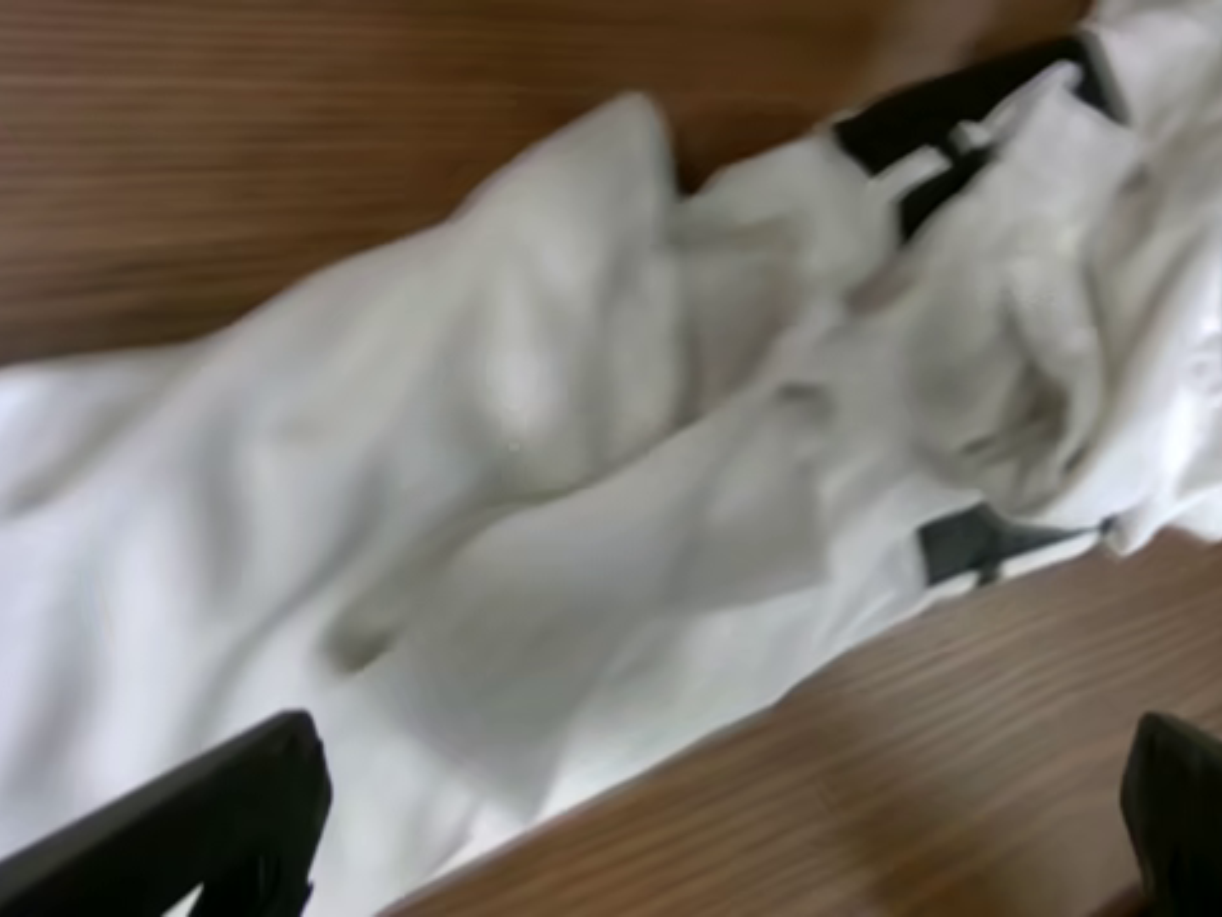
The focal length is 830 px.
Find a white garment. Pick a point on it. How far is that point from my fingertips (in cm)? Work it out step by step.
Where the fingertips would meet: pixel (723, 752), depth: about 9.5 cm
White garment: pixel (632, 513), depth: about 21.4 cm
Forward = object depth - fingertip depth = 21.4 - 9.5 = 11.9 cm
Right of the fingertips: about -2.5 cm
Down from the fingertips: about -2.0 cm
Total distance = sqrt(forward^2 + right^2 + down^2) = sqrt(11.9^2 + (-2.5)^2 + (-2.0)^2) = 12.3 cm
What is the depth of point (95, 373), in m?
0.15
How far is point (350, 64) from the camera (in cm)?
16.4
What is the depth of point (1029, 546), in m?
0.28
